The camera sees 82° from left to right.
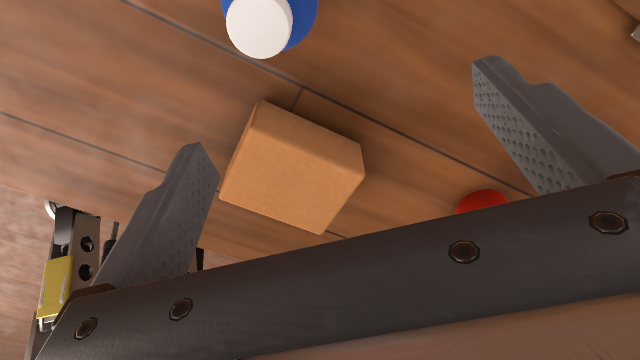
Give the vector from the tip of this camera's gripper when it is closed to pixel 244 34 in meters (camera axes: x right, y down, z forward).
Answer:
(-0.038, -0.041, 0.009)

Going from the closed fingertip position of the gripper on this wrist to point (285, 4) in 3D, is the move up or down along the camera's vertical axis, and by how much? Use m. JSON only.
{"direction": "up", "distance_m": 0.054}

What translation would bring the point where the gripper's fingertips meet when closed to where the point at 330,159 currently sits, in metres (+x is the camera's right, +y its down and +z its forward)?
(0.003, 0.007, 0.137)

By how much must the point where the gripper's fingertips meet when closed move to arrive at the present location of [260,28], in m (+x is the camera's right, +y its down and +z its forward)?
(-0.031, -0.043, 0.008)

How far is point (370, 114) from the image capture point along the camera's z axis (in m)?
0.32

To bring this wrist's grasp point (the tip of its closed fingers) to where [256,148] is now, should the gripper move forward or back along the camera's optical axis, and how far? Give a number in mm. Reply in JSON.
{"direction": "forward", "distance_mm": 128}

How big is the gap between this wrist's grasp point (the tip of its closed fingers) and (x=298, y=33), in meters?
0.07

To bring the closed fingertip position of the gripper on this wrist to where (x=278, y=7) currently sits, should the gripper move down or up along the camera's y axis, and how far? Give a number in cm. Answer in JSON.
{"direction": "up", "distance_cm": 4.9}

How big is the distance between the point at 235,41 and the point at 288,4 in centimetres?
3.0

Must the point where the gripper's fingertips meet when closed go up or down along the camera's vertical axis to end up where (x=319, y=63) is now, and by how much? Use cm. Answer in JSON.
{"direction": "up", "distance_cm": 6.9}

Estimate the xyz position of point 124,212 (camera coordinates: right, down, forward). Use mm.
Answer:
(-205, 34, 386)

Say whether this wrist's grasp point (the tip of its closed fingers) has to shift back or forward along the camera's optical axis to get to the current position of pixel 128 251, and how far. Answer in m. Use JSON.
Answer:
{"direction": "back", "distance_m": 0.043}

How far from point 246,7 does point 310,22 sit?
0.05 m

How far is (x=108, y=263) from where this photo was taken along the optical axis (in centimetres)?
10.7

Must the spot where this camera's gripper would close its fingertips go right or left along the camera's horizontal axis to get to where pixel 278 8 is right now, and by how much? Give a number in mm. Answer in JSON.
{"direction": "left", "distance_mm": 23}

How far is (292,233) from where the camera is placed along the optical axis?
40.6cm

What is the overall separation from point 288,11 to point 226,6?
0.05 meters

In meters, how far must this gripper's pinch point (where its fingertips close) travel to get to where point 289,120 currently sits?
0.16

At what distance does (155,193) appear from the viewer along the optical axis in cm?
13.0

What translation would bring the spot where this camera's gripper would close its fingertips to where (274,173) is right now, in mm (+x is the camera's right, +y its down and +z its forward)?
(-42, 18, 143)
